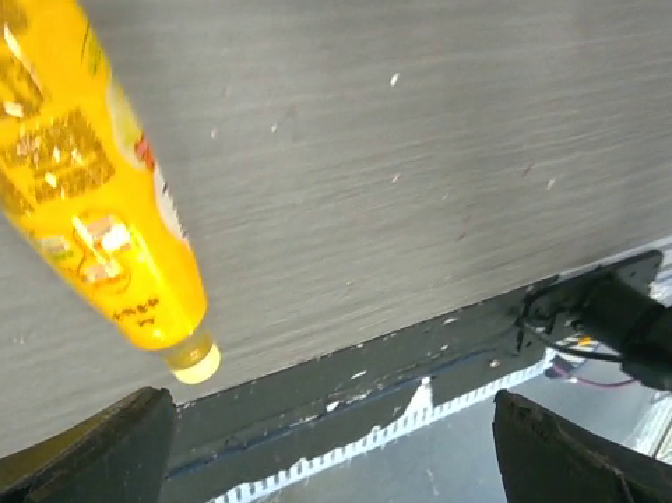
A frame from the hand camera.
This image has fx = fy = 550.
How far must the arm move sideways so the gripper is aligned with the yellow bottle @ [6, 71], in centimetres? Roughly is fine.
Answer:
11 left
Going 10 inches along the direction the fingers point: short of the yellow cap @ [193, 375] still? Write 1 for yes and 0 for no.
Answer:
0
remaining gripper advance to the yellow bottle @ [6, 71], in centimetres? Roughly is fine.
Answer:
10
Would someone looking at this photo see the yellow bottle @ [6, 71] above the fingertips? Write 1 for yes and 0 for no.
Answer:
1
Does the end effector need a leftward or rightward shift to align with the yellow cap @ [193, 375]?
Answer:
left
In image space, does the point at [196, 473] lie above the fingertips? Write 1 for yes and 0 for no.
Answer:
0
